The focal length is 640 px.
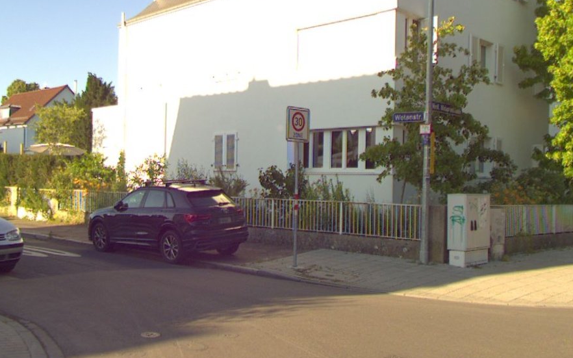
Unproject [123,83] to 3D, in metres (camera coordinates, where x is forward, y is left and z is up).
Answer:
(25.04, 6.49, 3.67)

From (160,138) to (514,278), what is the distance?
14.6m

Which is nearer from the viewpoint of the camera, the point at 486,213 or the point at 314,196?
the point at 486,213

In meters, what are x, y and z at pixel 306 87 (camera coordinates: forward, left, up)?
(19.21, -0.52, 2.58)

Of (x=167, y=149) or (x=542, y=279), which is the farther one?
(x=167, y=149)

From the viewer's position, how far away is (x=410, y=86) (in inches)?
703

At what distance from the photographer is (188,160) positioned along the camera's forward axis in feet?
73.8

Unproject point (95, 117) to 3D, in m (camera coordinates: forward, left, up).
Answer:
(30.40, 9.29, 2.86)

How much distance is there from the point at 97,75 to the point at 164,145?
2980 centimetres

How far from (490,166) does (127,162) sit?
1293 centimetres

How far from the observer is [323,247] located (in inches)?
595

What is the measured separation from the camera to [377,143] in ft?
49.8

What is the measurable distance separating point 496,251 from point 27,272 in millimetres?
9553

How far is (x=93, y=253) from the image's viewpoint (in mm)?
14174

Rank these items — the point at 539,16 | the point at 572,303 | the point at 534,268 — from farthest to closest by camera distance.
the point at 539,16
the point at 534,268
the point at 572,303

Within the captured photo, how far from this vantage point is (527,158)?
2376 cm

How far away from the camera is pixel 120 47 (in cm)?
2517

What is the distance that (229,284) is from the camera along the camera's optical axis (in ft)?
33.4

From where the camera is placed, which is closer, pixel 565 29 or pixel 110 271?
pixel 110 271

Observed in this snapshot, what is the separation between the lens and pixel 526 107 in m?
23.6

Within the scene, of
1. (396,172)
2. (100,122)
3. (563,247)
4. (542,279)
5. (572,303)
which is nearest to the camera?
(572,303)

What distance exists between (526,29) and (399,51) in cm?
805

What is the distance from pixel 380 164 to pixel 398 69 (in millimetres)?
3016
